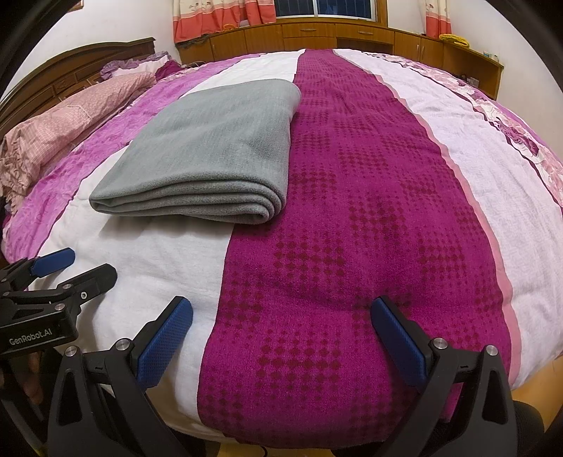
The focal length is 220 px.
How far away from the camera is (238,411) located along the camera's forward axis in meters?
0.07

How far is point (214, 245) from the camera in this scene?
4.63 inches

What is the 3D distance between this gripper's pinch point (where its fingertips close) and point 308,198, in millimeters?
62

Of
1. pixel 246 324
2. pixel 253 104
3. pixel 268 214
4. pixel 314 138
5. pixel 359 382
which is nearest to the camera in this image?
pixel 359 382

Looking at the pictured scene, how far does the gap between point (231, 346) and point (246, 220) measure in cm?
6.6

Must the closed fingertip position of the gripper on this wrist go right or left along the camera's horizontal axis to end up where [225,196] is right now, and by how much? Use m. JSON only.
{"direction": "left", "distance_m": 0.030}

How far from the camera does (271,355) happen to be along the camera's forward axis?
0.268ft

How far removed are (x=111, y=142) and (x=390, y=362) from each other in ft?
1.80

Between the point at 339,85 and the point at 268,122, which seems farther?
the point at 339,85

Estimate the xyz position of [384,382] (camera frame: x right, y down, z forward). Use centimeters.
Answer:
(4.3, 6.2, 6.8)

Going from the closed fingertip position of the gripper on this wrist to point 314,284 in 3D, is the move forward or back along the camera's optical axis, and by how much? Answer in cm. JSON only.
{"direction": "back", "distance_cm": 3.0}

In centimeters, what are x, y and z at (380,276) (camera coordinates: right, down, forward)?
(4.9, 2.0, 9.8)

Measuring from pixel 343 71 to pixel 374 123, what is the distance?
1.082 feet

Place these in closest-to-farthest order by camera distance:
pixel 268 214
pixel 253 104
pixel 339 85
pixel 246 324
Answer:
1. pixel 246 324
2. pixel 268 214
3. pixel 253 104
4. pixel 339 85

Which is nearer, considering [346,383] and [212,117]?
[346,383]

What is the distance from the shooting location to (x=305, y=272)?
10.3 centimetres

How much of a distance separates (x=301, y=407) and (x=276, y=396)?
1.1cm

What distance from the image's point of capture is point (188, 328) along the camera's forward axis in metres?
0.09

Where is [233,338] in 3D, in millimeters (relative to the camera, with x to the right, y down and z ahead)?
(-22, 46, 88)

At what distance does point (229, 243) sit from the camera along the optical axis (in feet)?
0.39

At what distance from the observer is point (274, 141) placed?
127mm

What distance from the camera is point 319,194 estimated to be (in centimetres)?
13.2

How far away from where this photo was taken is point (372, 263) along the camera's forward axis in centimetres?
10.2

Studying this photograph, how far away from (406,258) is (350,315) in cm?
4.3

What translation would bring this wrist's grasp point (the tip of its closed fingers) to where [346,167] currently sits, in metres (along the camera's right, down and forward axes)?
(0.046, -0.085, 0.016)

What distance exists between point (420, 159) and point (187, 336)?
20.9cm

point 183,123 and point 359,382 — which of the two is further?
point 183,123
